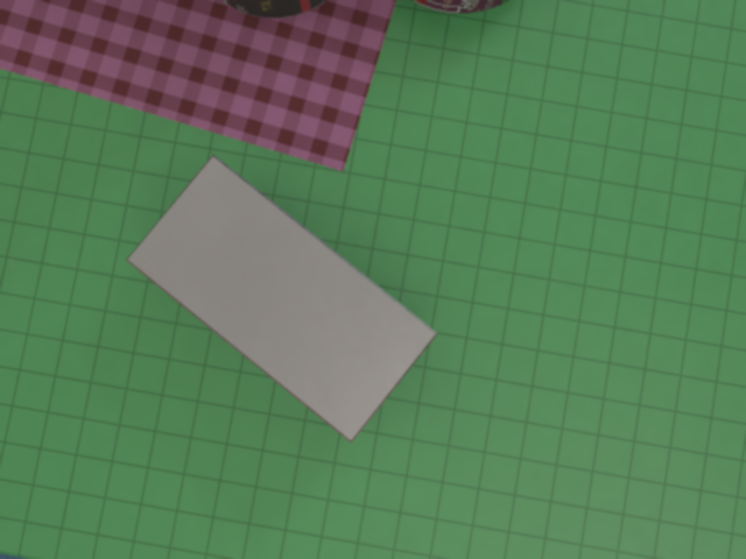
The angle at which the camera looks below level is 86 degrees.
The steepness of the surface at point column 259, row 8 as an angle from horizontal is 90 degrees.
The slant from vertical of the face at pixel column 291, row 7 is 0 degrees.
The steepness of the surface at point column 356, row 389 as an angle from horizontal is 0 degrees.
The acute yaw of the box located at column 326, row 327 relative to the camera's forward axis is 54 degrees.
